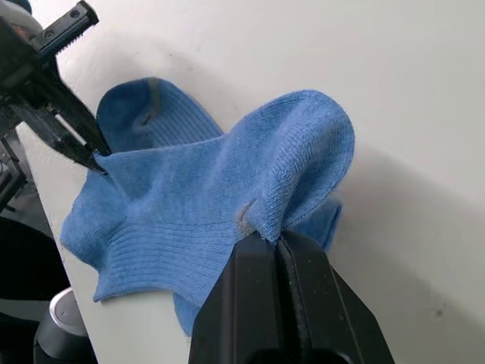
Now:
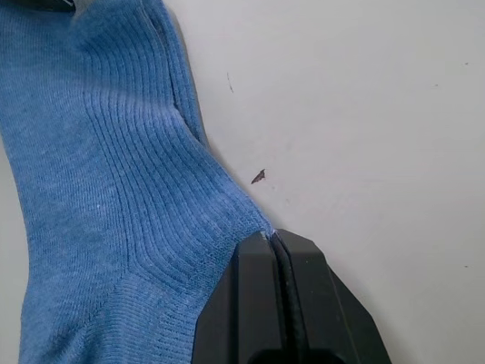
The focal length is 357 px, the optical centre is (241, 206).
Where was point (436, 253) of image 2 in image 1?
[407, 145]
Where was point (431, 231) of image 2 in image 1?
[399, 134]
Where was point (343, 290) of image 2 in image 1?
on the gripper
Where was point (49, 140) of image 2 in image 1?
[138, 190]
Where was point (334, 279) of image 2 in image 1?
on the gripper
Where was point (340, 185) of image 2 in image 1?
hidden
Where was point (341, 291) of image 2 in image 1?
on the gripper
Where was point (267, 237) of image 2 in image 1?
on the gripper
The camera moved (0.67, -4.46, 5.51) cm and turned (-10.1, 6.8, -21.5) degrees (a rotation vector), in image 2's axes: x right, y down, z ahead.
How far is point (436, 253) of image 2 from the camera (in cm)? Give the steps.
Same point in image 1: (407, 145)
Lens distortion: small
With the camera's turn undone = (407, 145) rotated by (10.1, -6.8, 21.5) degrees = (385, 141)
Shift in y = 141 - 253 = -112 px
Pixels from centre = 141 - 206 = -65 px
Depth = (focal length * move down - pixels from centre * move ahead) / shift = (357 * (-4.46) - (-65) * 5.51) / (-112) = (-1592.22 - (-358.15)) / (-112) = -1234.07 / (-112) = 11.0 cm
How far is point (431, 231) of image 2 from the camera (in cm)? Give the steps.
Same point in image 1: (399, 134)
Lens distortion: small
With the camera's turn undone = (399, 134) rotated by (10.1, -6.8, 21.5) degrees = (383, 128)
Shift in y = 128 - 231 = -103 px
Pixels from centre = 128 - 206 = -78 px
Depth = (focal length * move down - pixels from centre * move ahead) / shift = (357 * (-4.46) - (-78) * 5.51) / (-103) = (-1592.22 - (-429.78)) / (-103) = -1162.44 / (-103) = 11.3 cm
